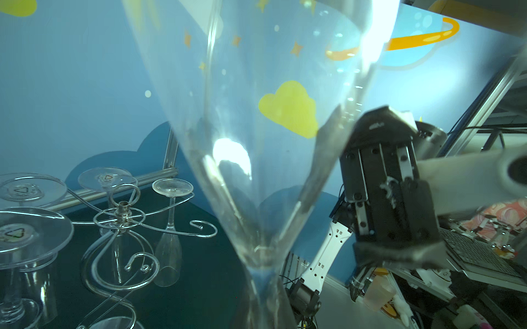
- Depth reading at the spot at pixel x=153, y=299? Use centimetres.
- 48.6 cm
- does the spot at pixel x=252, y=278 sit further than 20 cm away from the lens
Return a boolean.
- False
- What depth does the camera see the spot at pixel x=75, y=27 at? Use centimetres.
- 44.4 cm
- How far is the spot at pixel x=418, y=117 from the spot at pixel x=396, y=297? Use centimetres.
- 70.0 cm
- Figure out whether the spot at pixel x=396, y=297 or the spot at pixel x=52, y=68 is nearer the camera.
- The spot at pixel x=52, y=68
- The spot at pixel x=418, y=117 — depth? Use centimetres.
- 62.7 cm
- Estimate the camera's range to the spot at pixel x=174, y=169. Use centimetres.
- 94.8 cm
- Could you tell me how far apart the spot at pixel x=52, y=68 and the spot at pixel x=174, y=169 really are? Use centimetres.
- 54.7 cm
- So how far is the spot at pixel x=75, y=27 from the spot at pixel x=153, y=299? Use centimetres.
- 65.7 cm
